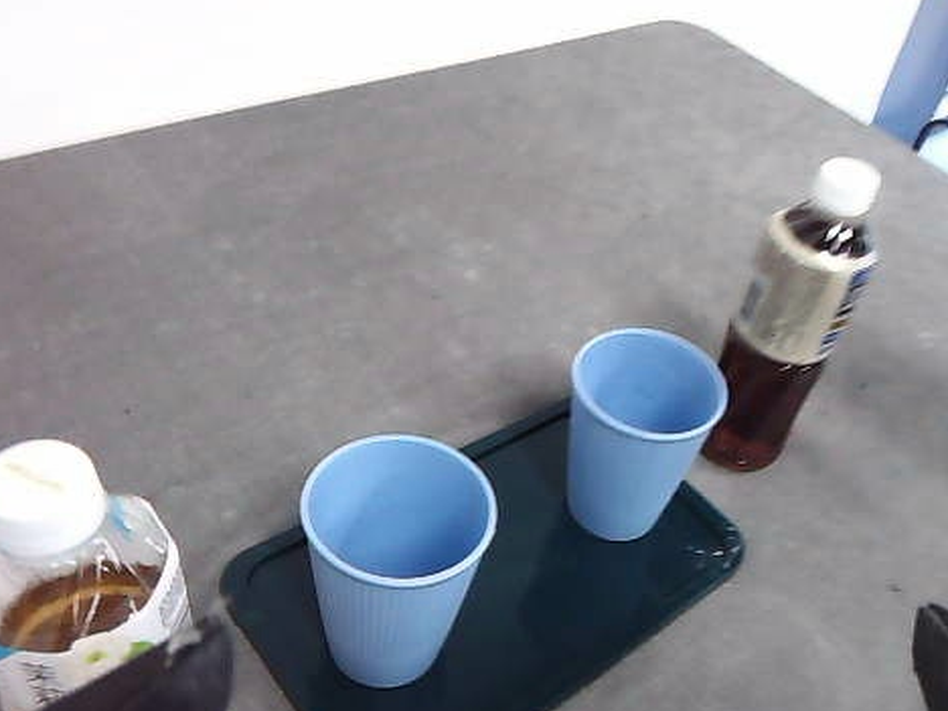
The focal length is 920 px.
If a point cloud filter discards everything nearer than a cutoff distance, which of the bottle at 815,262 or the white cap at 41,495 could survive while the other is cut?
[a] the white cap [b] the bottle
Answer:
b
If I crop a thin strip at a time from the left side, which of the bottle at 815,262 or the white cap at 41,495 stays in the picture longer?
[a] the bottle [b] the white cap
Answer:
a
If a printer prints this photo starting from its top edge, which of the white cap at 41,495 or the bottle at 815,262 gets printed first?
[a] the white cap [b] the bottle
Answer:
b
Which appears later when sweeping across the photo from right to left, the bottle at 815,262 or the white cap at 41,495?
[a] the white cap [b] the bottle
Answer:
a
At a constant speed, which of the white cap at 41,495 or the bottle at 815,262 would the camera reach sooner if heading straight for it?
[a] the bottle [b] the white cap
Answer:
b
